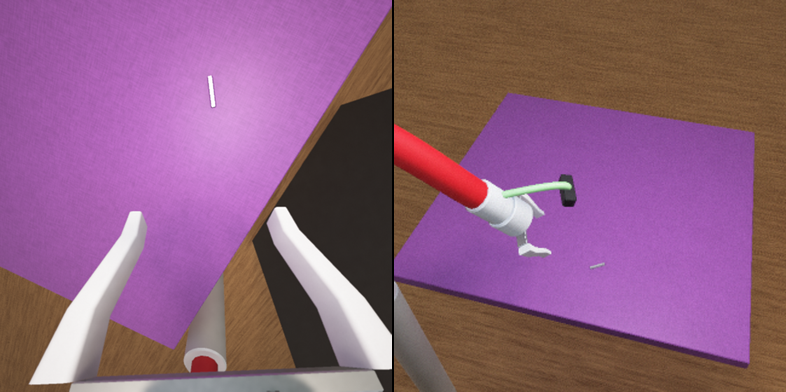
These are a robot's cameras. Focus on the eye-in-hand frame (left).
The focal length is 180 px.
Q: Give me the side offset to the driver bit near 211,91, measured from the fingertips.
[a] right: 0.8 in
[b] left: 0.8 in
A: a
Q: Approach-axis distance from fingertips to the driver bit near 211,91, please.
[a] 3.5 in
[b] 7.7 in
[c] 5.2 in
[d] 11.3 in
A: b
